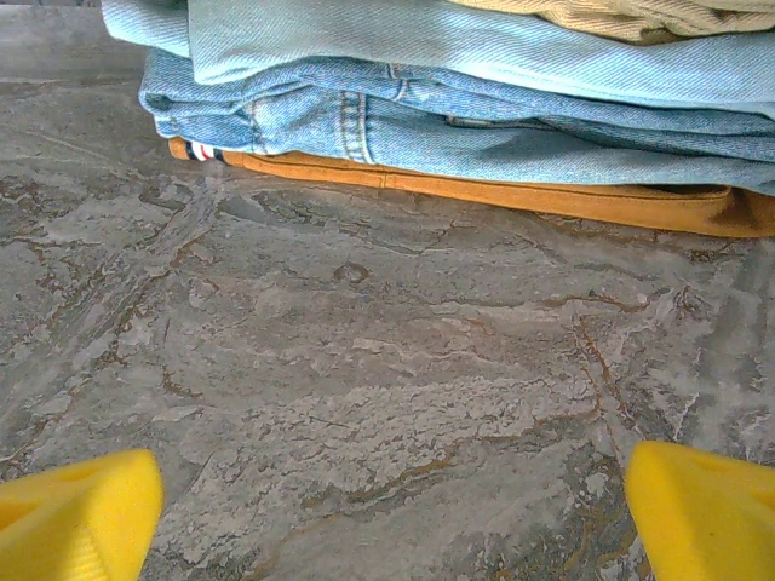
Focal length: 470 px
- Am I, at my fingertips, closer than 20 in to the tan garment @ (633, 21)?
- yes
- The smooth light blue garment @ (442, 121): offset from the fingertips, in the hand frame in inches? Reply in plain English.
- Go 0.9 in to the right, 2.0 in up and 6.0 in forward.
